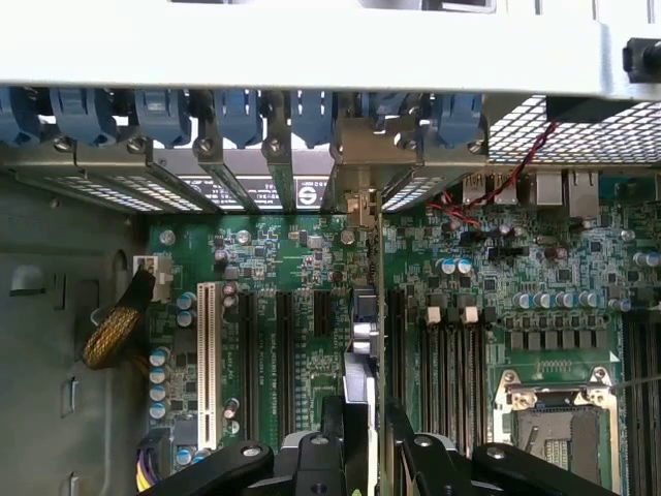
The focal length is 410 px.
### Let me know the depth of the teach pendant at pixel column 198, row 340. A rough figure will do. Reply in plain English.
No teach pendant in view, so I can't say.

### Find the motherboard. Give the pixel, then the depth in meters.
column 485, row 269, 0.24 metres

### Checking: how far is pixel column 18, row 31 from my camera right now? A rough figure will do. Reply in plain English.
It's about 0.08 metres away.

